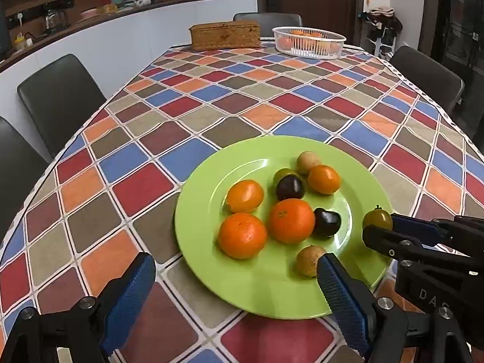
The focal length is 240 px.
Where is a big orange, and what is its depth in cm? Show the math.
Pixel: (291, 220)
Endpoints: (291, 198), (291, 244)
Size in the image = 244 − 198 = 46 px
Physical size ≈ 3.9 cm
Depth = focal length × physical size ÷ size in the image = 240 × 3.9 ÷ 46 = 20.3 cm
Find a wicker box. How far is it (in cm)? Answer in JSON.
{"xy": [225, 35], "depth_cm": 70.8}
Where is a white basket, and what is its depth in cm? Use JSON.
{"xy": [309, 42], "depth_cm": 62.2}
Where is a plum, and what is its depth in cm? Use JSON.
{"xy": [327, 222], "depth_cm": 19.9}
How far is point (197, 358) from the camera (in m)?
0.147
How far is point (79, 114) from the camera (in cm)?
78.8
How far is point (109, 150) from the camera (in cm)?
34.3
